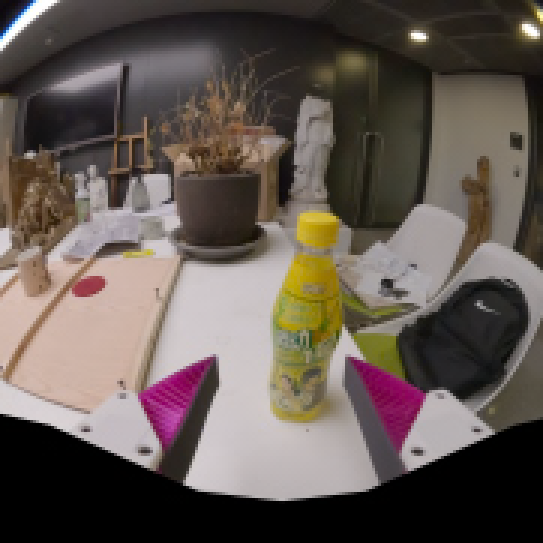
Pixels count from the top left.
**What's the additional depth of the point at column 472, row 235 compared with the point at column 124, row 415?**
roughly 233.4 cm

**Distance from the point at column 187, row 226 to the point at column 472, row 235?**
roughly 316.1 cm

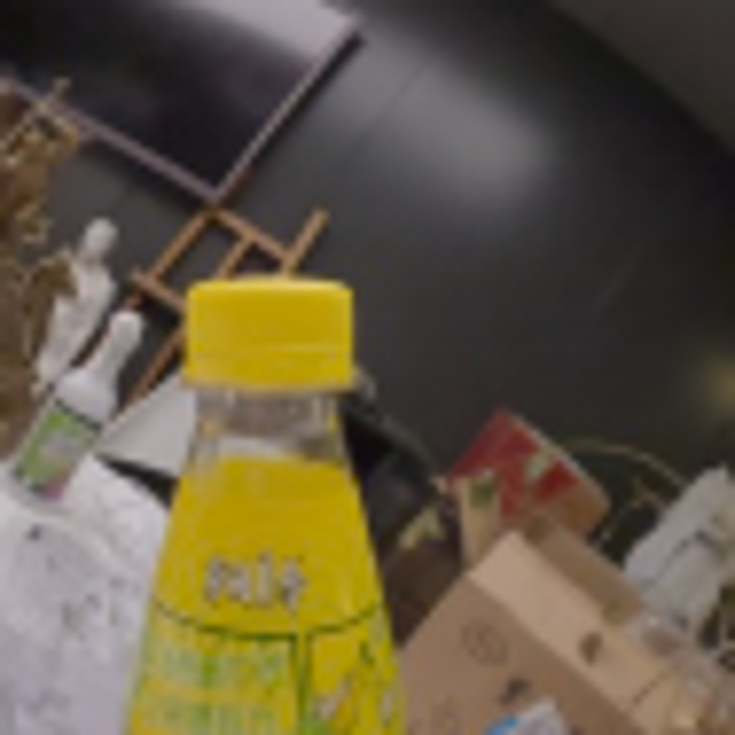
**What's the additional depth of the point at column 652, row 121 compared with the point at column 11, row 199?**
roughly 187.9 cm

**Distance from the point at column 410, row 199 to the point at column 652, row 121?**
roughly 109.3 cm

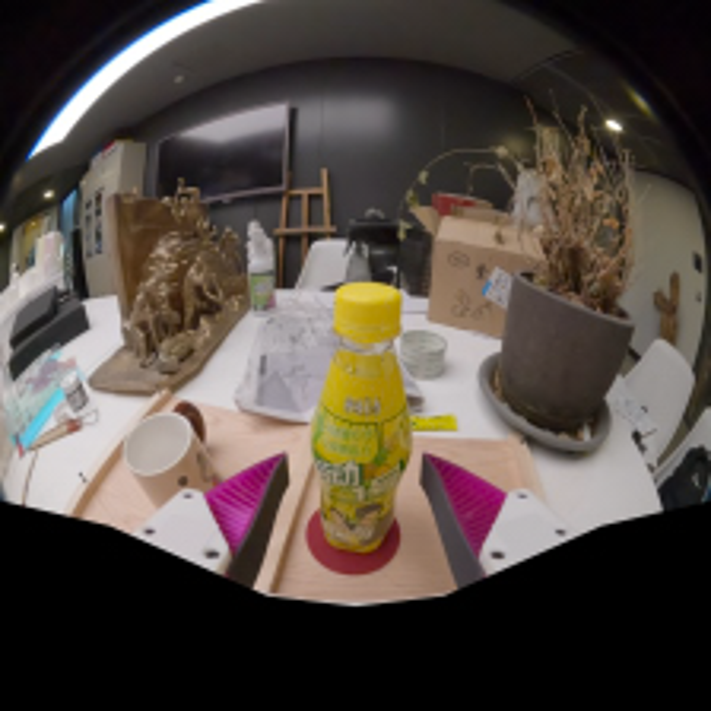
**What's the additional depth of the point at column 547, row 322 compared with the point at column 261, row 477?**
roughly 15.3 cm

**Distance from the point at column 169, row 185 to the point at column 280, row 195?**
roughly 125.6 cm

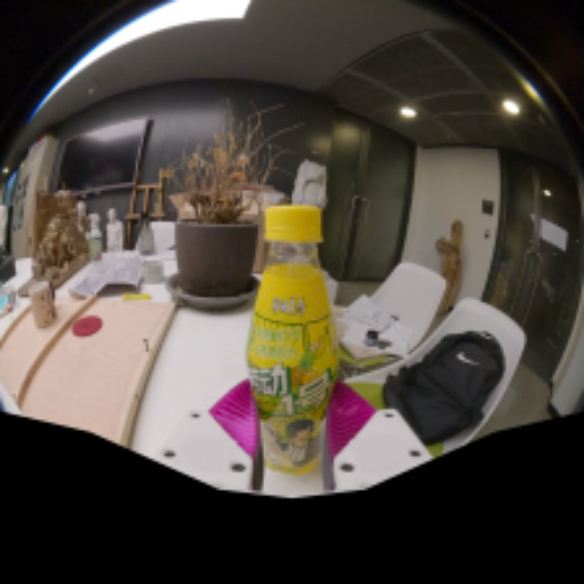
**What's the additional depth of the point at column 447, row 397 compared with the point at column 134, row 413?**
roughly 30.5 cm

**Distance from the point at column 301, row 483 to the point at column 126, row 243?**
roughly 291.2 cm

